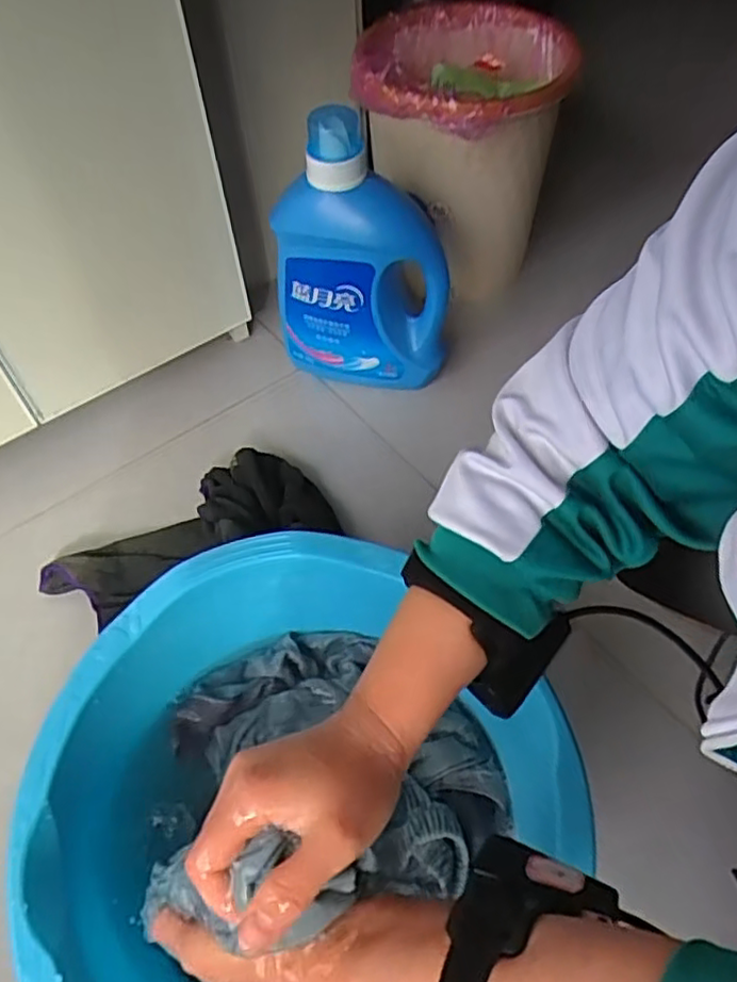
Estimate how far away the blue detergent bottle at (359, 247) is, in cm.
79.1
